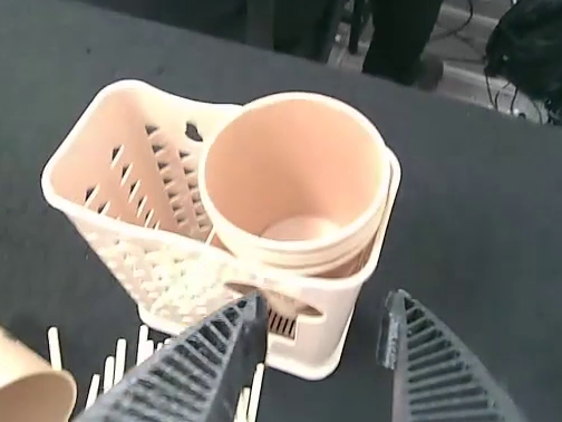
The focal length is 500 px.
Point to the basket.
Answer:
(136, 228)

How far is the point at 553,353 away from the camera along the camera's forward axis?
0.327 metres

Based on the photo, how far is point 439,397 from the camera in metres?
0.088

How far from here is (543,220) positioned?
366 millimetres

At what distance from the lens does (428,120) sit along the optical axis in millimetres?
409

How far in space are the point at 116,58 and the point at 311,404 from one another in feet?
1.081

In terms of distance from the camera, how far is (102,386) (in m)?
0.332

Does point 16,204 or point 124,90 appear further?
point 16,204

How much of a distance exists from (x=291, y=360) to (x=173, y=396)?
235mm

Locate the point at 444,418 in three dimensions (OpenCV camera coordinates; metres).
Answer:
(0.027, 0.035, 0.084)

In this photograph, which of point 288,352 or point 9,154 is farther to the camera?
point 9,154

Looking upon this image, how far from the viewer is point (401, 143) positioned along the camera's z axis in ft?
1.312

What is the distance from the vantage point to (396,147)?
398 mm

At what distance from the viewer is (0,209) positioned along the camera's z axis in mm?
388

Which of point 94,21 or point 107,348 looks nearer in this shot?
point 107,348

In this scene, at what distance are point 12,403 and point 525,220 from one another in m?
0.363

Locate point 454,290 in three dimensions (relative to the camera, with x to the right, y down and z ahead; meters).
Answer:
(0.120, 0.055, 0.347)

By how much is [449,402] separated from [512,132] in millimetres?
362
